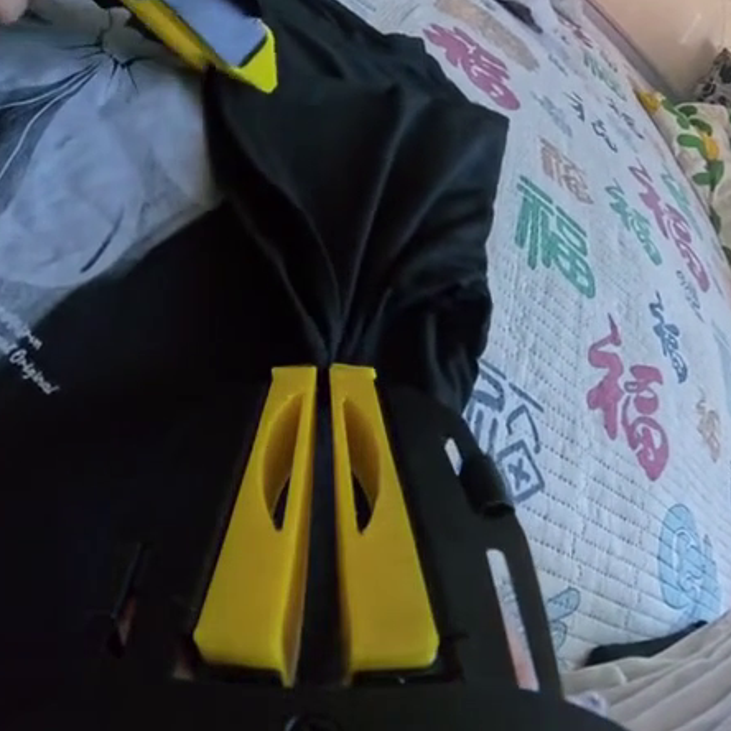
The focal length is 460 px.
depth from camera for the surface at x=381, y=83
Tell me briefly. Roughly 271 mm from the viewpoint.
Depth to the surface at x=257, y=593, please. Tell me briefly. The surface at x=257, y=593 sits about 63 mm away.
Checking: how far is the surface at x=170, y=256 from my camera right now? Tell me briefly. Approximately 165 mm.
